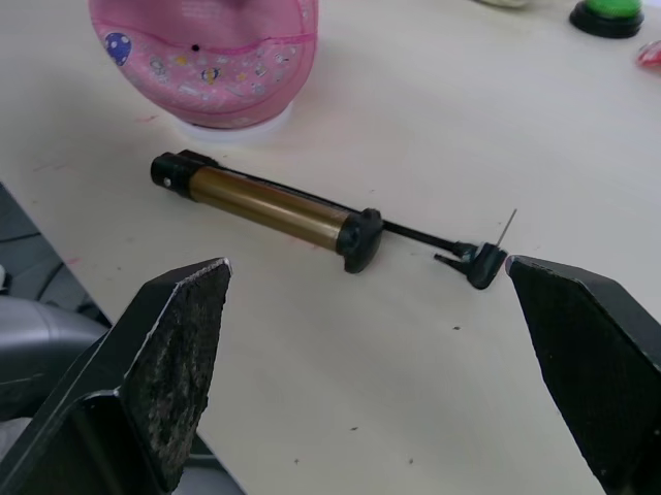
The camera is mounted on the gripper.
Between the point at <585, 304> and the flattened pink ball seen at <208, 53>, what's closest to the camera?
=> the point at <585, 304>
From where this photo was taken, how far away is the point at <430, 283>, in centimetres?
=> 27.4cm
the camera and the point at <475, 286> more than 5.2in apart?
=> yep
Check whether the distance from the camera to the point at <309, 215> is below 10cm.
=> nope
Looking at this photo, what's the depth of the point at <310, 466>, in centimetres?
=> 20.6cm
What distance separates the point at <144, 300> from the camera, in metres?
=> 0.070m
